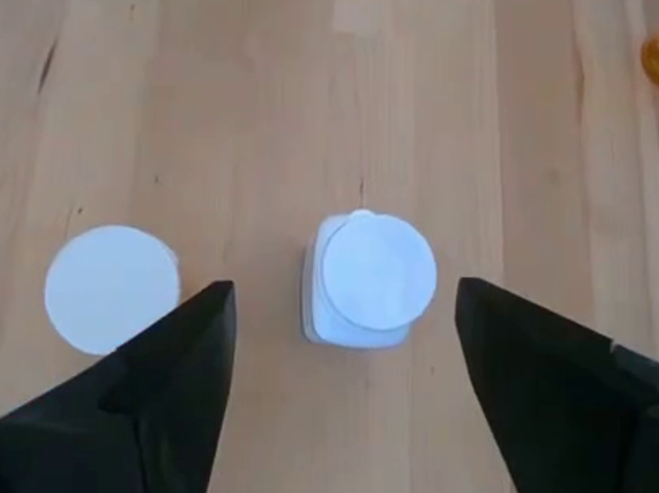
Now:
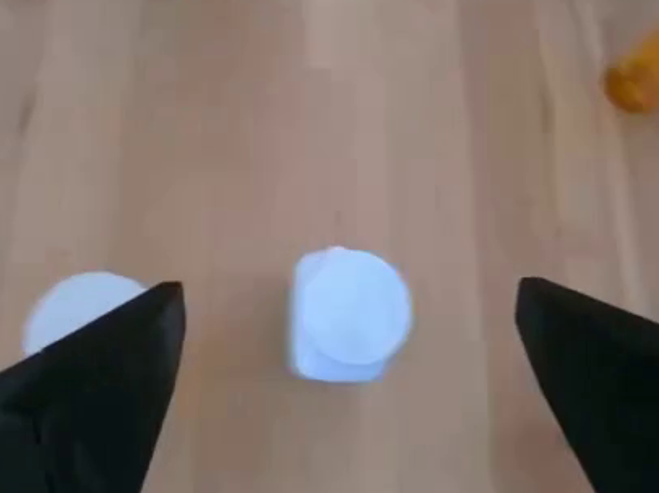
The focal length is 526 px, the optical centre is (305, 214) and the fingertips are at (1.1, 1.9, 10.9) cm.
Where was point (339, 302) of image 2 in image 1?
[363, 265]
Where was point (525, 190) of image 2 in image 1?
[554, 164]
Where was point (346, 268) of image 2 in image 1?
[372, 232]
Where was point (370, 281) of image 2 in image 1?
[397, 245]
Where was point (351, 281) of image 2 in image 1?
[377, 245]
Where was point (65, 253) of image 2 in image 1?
[85, 206]
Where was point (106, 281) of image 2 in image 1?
[126, 234]
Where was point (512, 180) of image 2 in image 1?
[541, 153]
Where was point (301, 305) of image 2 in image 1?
[321, 269]
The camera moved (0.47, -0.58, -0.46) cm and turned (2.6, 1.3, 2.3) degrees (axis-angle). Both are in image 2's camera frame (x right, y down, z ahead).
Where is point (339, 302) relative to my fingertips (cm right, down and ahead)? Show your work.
Match in image 1: (363, 265)
Lens distortion: small
Without the rotation = (363, 265) rotated by (-2.6, -1.3, -2.3) degrees = (354, 287)
Shift in x = 354 − 339 = 15 px
Pixels from centre = 354 − 305 = 49 px
Depth = (focal length × move right − pixels from centre × move ahead) / shift = (526 × 0.47 − 49 × (-0.46)) / 15 = (247.22 − (-22.54)) / 15 = 269.76 / 15 = 18.0 cm
Right of the camera = (x − centre x) × depth / focal length = (339 − 305) × 18.0 / 526 = 1.2 cm
Down from the camera = (y − centre y) × depth / focal length = (302 − 214) × 18.0 / 526 = 3.0 cm
From the fingertips = (right, down, depth) − fingertips = (1.2, 3.0, 18.0) − (1.1, 1.9, 10.9) = (0.1, 1.1, 7.1) cm
Is that point where the fingertips would close? no
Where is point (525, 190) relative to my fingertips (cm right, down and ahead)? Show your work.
Match in image 1: (554, 164)
Lens distortion: small
Without the rotation = (554, 164) rotated by (-2.6, -1.3, -2.3) degrees = (537, 179)
Shift in x = 537 − 525 = 12 px
Pixels from centre = 537 − 305 = 232 px
Depth = (focal length × move right − pixels from centre × move ahead) / shift = (526 × 0.47 − 232 × (-0.46)) / 12 = (247.22 − (-106.72)) / 12 = 353.94 / 12 = 29.5 cm
Right of the camera = (x − centre x) × depth / focal length = (525 − 305) × 29.5 / 526 = 12.3 cm
Down from the camera = (y − centre y) × depth / focal length = (190 − 214) × 29.5 / 526 = -1.3 cm
From the fingertips = (right, down, depth) − fingertips = (12.3, -1.3, 29.5) − (1.1, 1.9, 10.9) = (11.2, -3.2, 18.6) cm
Is that point where the fingertips would close? no
